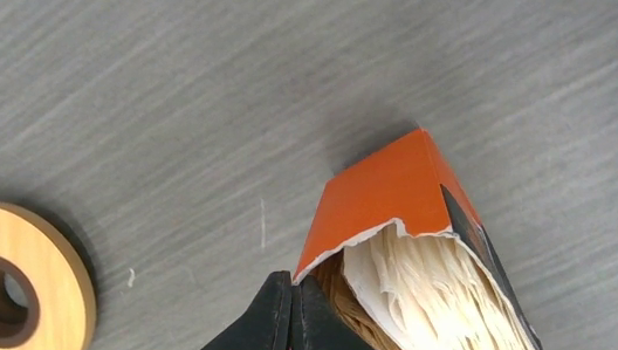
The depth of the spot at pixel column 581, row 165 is 24.8 cm.
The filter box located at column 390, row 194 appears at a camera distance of 17.1 cm.
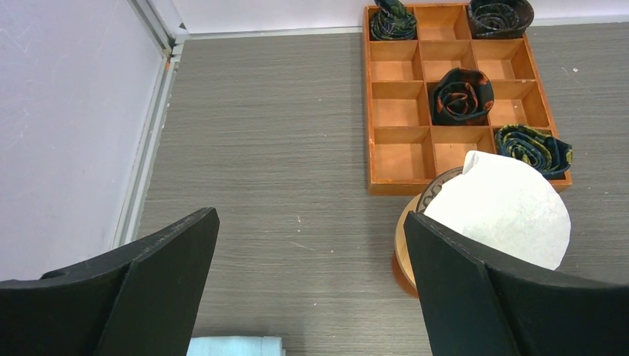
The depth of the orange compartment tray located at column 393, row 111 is 52.6 cm.
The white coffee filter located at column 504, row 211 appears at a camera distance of 23.7 cm.
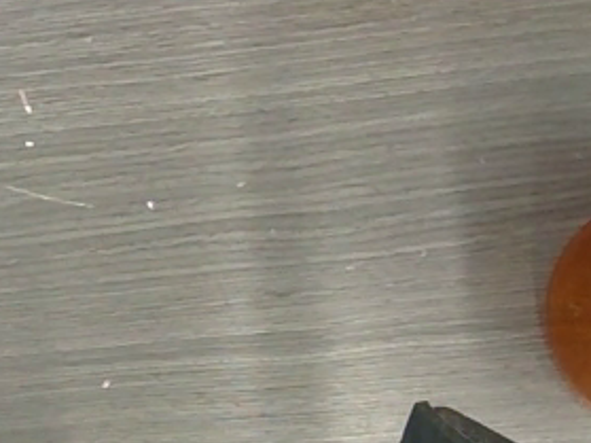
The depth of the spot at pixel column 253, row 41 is 37.5 cm.
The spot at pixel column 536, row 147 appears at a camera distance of 37.3 cm.
